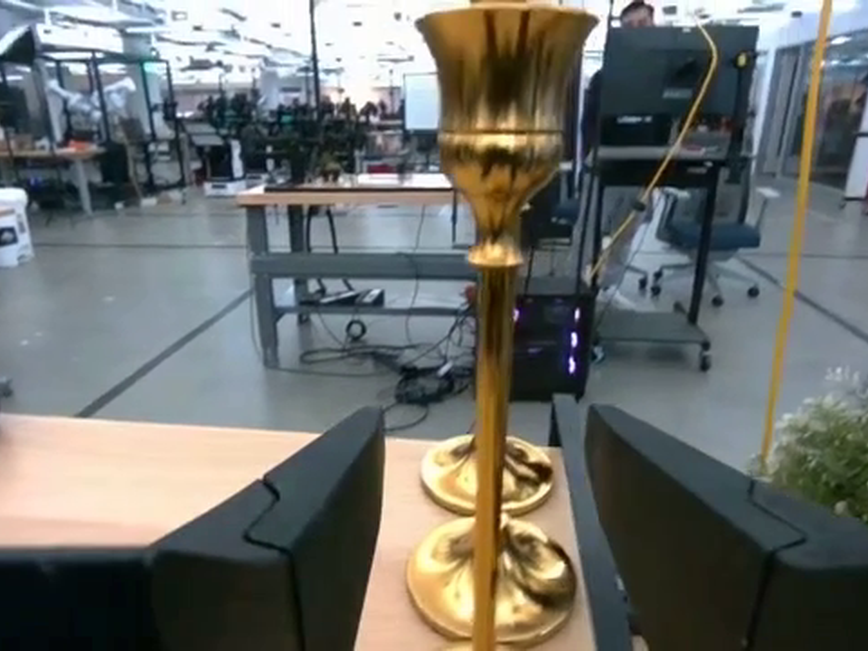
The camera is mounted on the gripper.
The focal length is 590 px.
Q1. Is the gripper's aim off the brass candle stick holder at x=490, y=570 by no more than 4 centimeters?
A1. No

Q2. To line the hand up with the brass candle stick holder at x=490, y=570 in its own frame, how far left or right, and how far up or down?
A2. 0.5 centimeters to the right; 5.2 centimeters down

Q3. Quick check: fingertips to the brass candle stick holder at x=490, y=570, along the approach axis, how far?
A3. 2.0 centimeters

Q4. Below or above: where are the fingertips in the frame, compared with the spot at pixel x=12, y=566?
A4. Above

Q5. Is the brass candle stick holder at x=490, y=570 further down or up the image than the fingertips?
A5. Down

